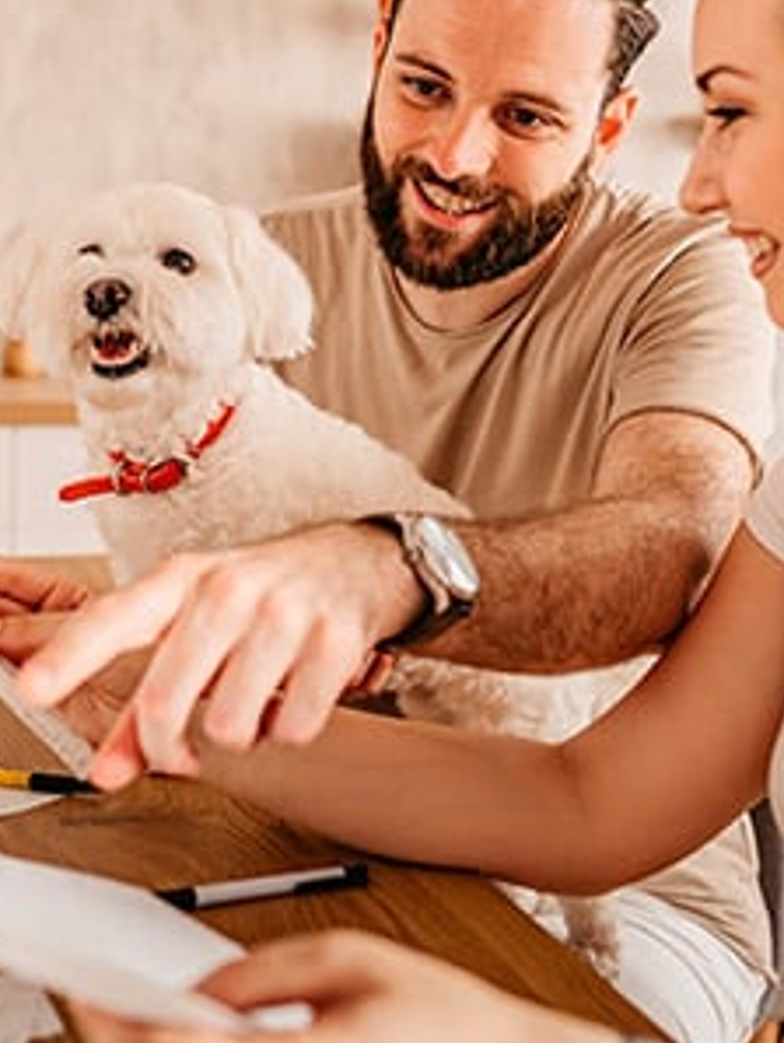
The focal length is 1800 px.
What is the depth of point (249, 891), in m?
0.95
